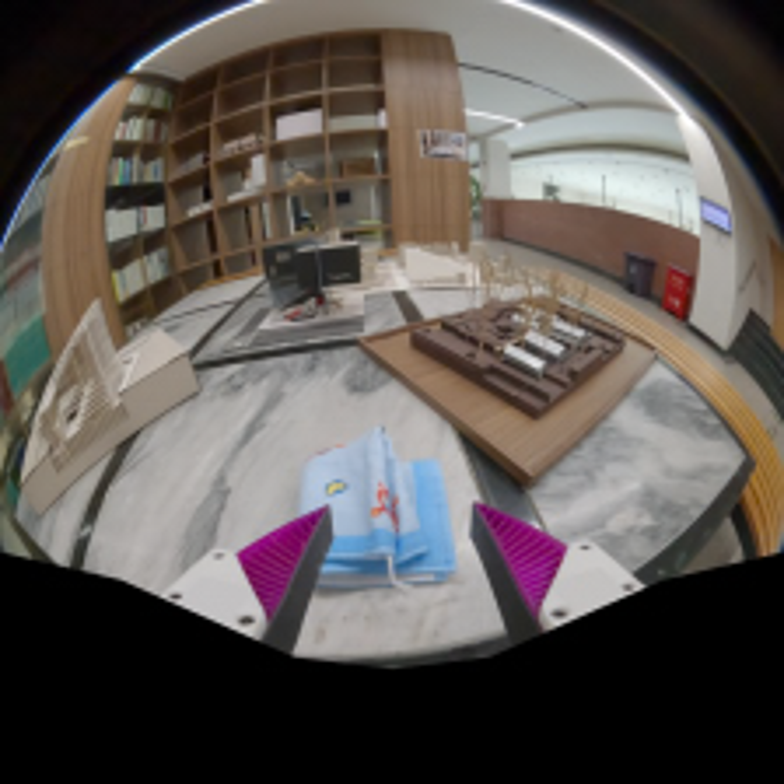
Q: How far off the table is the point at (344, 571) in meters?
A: roughly 0.022 m
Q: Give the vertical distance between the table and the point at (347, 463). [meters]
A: roughly 0.046 m
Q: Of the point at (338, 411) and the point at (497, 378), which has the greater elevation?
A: the point at (497, 378)
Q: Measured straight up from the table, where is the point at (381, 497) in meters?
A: roughly 0.058 m
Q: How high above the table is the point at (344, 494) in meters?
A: roughly 0.042 m
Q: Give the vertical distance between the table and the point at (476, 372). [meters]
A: roughly 0.025 m
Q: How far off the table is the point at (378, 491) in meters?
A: roughly 0.059 m
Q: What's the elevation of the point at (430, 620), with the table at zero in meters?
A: roughly 0.000 m
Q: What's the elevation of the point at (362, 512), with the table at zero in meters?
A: roughly 0.041 m
